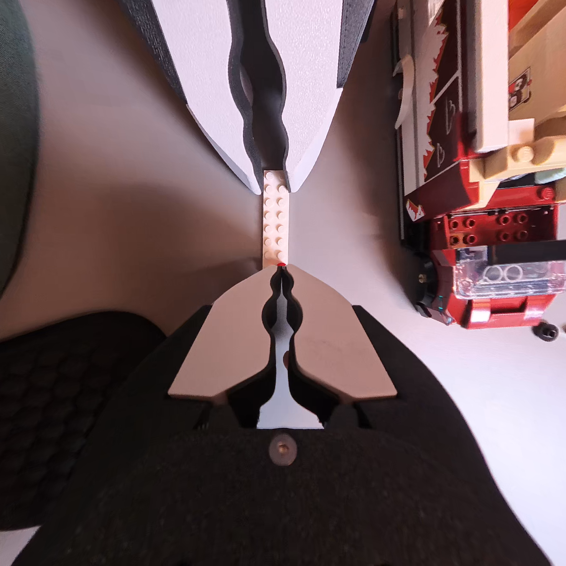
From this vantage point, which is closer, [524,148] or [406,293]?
[524,148]

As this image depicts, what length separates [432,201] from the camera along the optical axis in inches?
4.41

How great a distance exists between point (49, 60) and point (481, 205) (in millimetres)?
262

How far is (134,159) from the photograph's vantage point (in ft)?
0.506

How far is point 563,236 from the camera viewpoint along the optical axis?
0.466 feet

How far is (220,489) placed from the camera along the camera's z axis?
0.044 meters

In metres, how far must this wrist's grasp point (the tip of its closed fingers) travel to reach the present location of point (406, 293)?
0.081

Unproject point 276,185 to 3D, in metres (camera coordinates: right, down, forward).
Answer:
(-0.004, -0.060, 0.147)

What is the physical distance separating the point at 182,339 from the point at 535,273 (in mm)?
150

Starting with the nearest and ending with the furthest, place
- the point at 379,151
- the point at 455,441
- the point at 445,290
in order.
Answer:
1. the point at 455,441
2. the point at 445,290
3. the point at 379,151

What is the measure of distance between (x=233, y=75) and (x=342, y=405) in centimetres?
13.5

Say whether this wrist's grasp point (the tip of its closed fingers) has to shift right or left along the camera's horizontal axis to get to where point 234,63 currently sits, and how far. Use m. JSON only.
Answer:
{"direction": "left", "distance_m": 0.020}

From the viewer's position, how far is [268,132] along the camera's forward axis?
14.8 cm

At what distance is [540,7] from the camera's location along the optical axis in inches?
3.72

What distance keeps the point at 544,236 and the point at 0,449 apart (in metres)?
0.337

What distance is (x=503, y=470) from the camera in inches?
6.15

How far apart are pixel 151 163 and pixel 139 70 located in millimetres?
56

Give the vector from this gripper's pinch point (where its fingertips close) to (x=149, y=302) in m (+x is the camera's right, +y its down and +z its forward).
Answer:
(-0.090, 0.022, 0.018)

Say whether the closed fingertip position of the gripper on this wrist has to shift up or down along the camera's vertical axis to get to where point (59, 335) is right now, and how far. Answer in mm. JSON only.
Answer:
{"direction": "down", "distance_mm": 41}

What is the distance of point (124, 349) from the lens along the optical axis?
0.147 meters

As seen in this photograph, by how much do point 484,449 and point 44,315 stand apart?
312 millimetres

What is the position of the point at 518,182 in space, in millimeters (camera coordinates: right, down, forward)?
(105, -45, 106)

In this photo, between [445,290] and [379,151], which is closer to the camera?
[445,290]

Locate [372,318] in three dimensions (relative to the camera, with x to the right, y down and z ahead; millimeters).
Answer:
(34, 13, 90)

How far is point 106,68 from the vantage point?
0.493 feet

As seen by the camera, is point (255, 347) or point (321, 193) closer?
point (255, 347)

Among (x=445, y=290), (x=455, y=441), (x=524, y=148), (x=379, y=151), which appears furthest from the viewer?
(x=379, y=151)
